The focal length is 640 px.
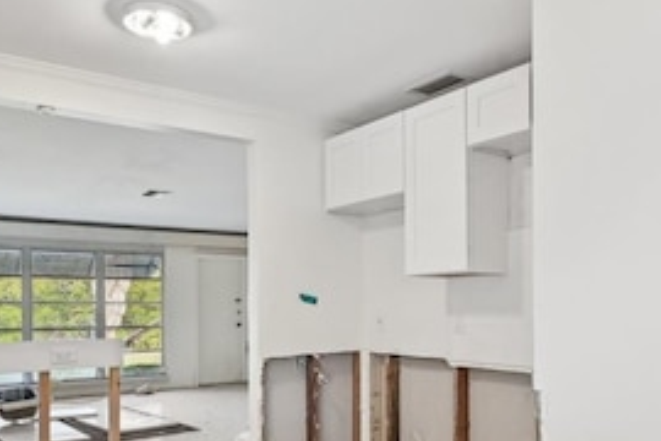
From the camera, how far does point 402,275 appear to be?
409cm

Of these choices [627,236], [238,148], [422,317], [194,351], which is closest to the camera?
[627,236]

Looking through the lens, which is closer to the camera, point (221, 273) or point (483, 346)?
point (483, 346)

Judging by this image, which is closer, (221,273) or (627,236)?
(627,236)

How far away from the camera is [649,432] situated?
1785mm

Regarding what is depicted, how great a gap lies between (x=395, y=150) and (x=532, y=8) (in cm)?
128

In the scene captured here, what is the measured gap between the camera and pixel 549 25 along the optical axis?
7.44ft

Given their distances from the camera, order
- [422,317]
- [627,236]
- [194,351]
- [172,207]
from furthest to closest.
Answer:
[194,351]
[172,207]
[422,317]
[627,236]

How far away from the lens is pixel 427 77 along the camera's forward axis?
3.50 m

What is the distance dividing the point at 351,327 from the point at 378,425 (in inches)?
27.2

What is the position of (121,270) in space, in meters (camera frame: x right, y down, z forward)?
(-2.98, 0.79, 9.27)

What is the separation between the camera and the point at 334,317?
4.20 metres

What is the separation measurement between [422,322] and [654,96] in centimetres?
227

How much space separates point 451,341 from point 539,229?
5.39 feet

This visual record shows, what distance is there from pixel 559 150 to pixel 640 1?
480mm

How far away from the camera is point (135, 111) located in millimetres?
3671

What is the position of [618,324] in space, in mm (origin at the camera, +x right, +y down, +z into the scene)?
(892, 330, 1920)

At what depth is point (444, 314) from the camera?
3.77 metres

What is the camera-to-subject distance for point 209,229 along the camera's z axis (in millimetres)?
9804

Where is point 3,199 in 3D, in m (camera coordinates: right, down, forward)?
(-3.53, -0.16, 7.21)

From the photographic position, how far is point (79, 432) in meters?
5.90

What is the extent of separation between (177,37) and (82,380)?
6969 millimetres

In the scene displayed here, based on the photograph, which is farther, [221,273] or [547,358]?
[221,273]
